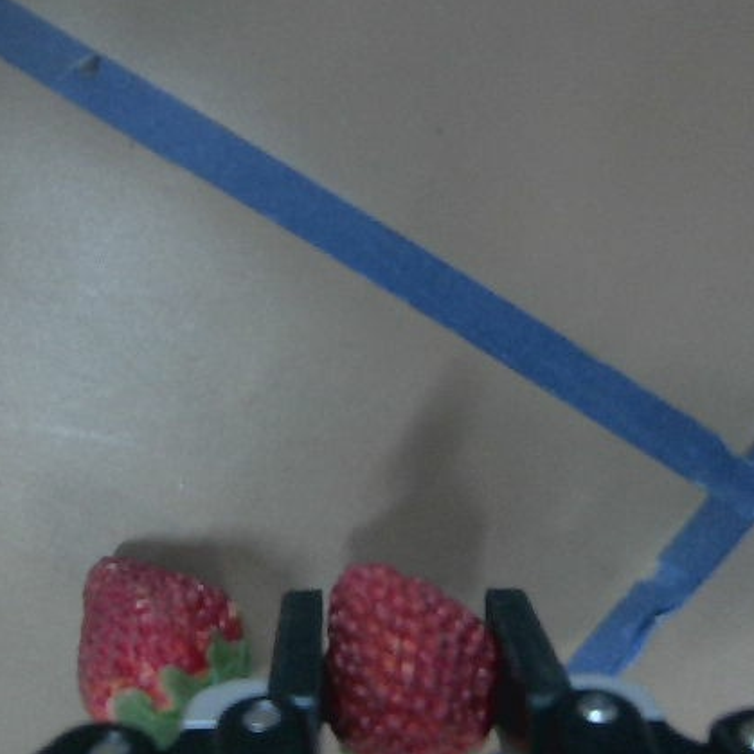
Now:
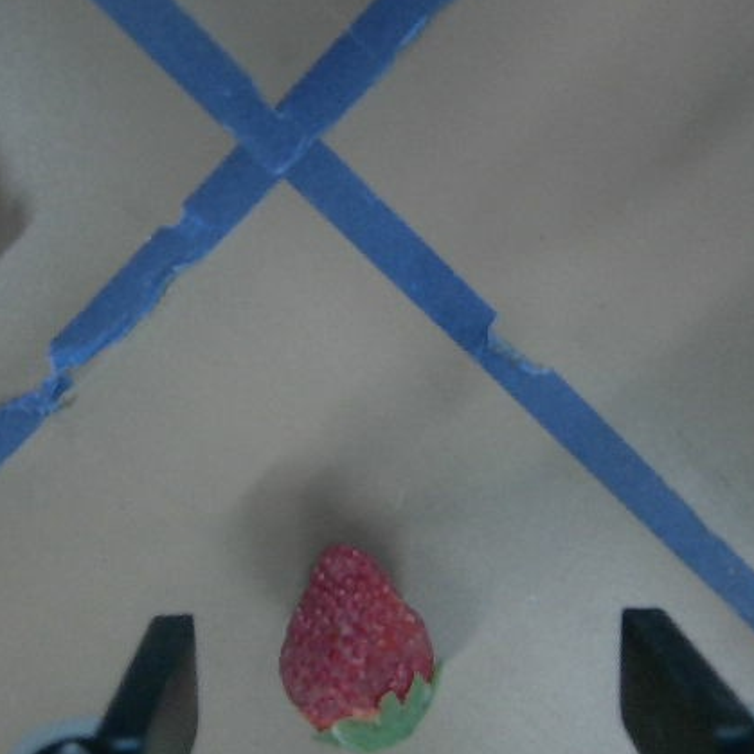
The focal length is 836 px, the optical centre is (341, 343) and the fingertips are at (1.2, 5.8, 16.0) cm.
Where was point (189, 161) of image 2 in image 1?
[663, 518]
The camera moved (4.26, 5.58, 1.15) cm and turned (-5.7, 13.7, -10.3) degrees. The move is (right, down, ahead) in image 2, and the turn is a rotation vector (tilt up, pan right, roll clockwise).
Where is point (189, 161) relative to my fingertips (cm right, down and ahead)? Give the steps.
Same point in image 1: (663, 518)
Lens distortion: small
Corrected for the turn = (663, 518) rotated by (5.7, -13.7, 10.3) degrees = (420, 459)
Parallax in y = 459 - 161 = 298 px
Pixels from centre = 459 - 343 = 116 px
Depth = (focal length · move down - pixels from centre · move ahead) / parallax = (836 · 5.58 - 116 · 1.15) / 298 = (4664.88 - 133.4) / 298 = 4531.48 / 298 = 15.2 cm
Right of the camera = (x - centre x) · depth / focal length = (189 - 341) · 15.2 / 836 = -2.8 cm
Down from the camera = (y - centre y) · depth / focal length = (161 - 343) · 15.2 / 836 = -3.3 cm
From the fingertips = (right, down, depth) - fingertips = (-2.8, -3.3, 15.2) - (1.2, 5.8, 16.0) = (-4.0, -9.1, -0.8) cm
Is that point where the fingertips would close? no
